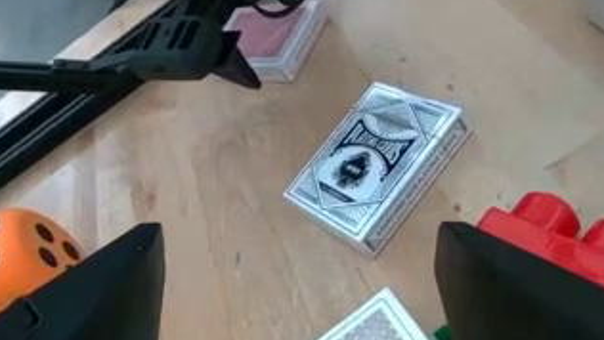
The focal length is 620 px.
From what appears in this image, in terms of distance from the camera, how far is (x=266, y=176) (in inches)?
16.08

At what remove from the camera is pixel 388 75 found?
405 millimetres

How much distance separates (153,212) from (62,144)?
0.632 ft

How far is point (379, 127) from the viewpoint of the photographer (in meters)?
0.356

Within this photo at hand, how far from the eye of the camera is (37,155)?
0.583 metres

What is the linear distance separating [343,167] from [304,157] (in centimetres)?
5.5

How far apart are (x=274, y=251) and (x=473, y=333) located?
27.7cm

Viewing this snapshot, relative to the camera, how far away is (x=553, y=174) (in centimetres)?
30.8

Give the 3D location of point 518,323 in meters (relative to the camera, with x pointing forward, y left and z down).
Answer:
(0.083, -0.028, 0.020)

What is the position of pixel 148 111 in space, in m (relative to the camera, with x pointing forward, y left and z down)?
(0.535, 0.137, -0.052)

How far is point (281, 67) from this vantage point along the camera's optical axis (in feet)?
1.471

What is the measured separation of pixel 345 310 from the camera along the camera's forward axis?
322 millimetres

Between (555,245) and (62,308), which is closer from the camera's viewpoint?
(62,308)

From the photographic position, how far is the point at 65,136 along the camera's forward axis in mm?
579

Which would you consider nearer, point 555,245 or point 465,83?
point 555,245

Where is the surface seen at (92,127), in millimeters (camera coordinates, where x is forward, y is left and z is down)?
(571, 201, -41)

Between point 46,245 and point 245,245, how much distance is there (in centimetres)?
13.4

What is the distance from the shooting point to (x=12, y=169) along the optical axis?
0.587 meters

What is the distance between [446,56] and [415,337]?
18.7cm

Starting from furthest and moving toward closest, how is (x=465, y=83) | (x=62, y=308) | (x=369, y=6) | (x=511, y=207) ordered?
(x=369, y=6)
(x=465, y=83)
(x=511, y=207)
(x=62, y=308)

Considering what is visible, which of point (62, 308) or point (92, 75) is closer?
point (62, 308)

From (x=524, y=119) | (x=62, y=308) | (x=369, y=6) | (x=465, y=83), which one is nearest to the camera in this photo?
(x=62, y=308)

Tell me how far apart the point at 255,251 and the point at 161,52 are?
132mm
